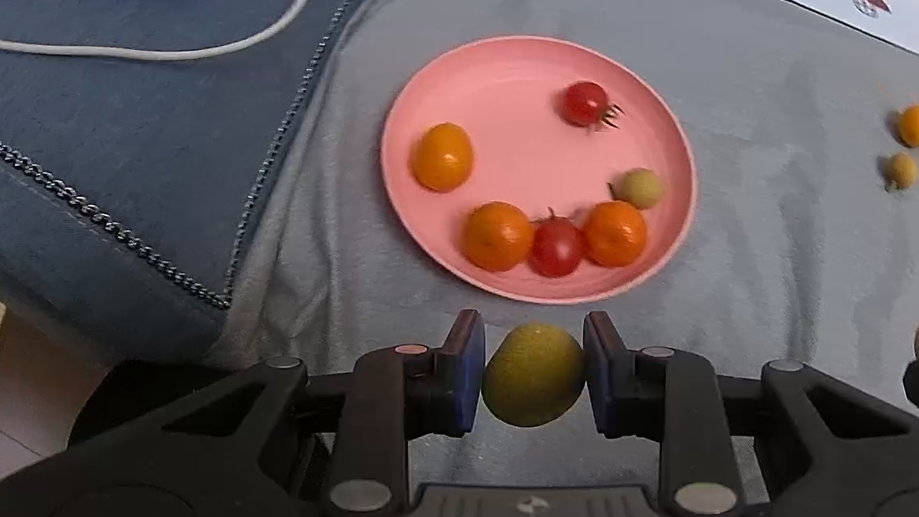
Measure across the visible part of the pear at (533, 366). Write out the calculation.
Physical size ≈ 2.4 cm
Edge pixels: (533, 322), (533, 427)
Size in the image = 427 - 322 = 105 px
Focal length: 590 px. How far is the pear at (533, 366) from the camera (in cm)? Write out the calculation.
Depth = focal length · physical size / size in the image = 590 · 2.4 / 105 = 13.5 cm
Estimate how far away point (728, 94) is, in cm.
44.5
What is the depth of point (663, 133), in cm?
38.6
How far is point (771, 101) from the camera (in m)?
0.45
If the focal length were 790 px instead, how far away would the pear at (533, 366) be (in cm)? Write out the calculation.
Depth = focal length · physical size / size in the image = 790 · 2.4 / 105 = 18.1 cm
